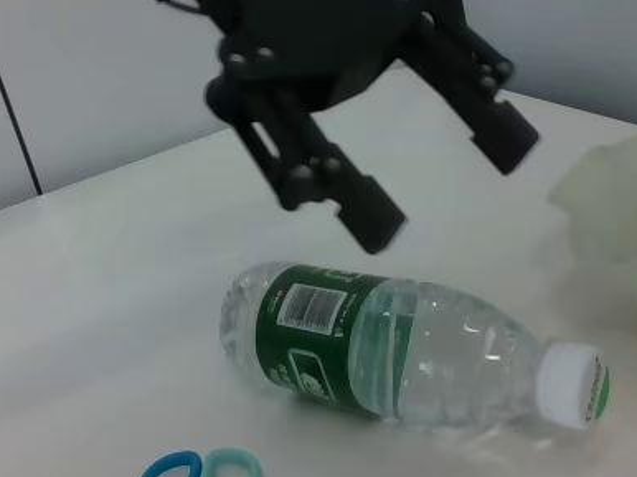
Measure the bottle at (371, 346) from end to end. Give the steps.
Physical size ≈ 17.8 cm
Edges: (221, 324), (608, 382)
Apparent size = √((608 − 221)² + (382 − 324)²) = 391 px
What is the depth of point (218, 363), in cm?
52.1
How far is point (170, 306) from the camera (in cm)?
59.8
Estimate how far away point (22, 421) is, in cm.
51.5
